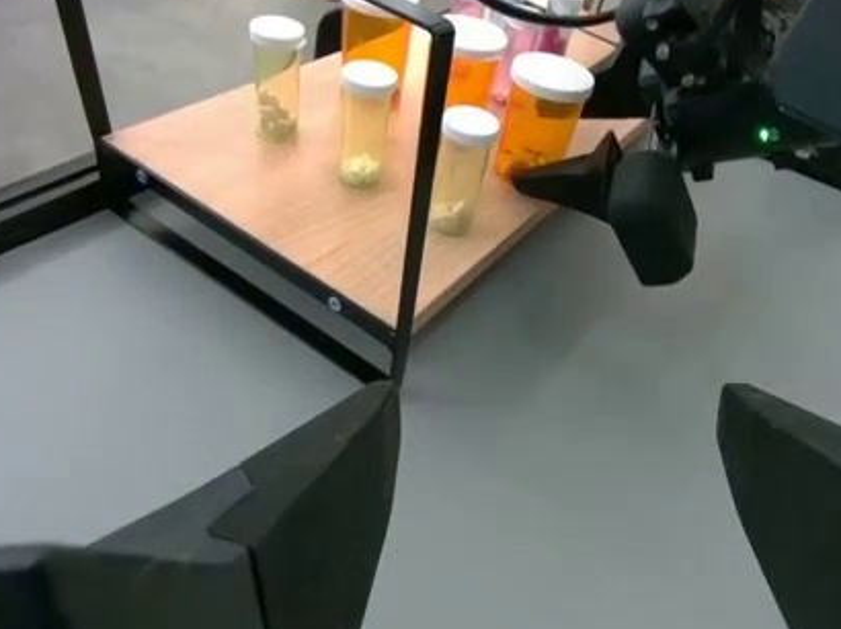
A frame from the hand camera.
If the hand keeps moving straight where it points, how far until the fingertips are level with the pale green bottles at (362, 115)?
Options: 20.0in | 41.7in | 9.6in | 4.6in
9.6in
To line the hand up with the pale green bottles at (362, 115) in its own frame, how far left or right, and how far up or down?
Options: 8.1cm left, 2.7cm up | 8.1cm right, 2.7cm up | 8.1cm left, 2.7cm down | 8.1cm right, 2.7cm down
8.1cm left, 2.7cm up
